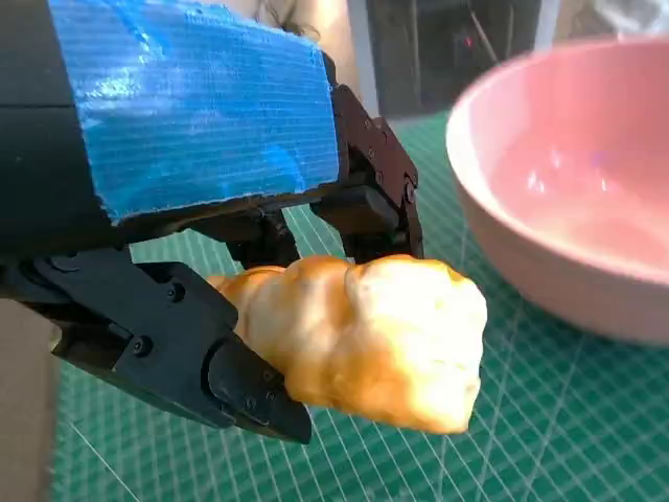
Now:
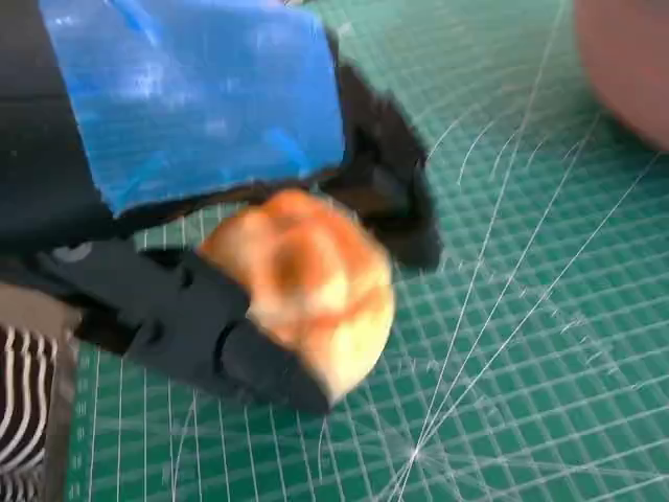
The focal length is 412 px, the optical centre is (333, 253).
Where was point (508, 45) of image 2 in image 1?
[426, 221]
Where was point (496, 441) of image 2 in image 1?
out of view
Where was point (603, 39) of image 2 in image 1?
[494, 258]
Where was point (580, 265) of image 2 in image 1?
[536, 488]
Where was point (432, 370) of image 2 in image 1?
out of view
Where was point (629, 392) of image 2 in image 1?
out of view
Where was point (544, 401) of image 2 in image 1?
out of view
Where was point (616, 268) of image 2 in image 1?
[572, 486]
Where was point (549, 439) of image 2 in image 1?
out of view
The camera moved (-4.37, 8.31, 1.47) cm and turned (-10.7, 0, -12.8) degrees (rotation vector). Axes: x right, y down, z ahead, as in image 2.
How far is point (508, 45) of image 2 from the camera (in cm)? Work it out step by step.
In image 1: (426, 221)
Lens distortion: small
With the camera's turn undone = (426, 221) rotated by (10.7, 0, 12.8) degrees = (442, 165)
Parallax in y = 165 − 45 = 120 px
Pixels from centre = 165 − 253 = -88 px
Depth = (focal length × move down − pixels from centre × move ahead) / parallax = (412 × 8.31 − (-88) × 1.47) / 120 = (3423.72 − (-129.36)) / 120 = 3553.08 / 120 = 29.6 cm
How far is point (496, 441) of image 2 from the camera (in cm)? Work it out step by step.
In image 1: out of view, so can't triangulate
Estimated depth ≈ 14.8 cm
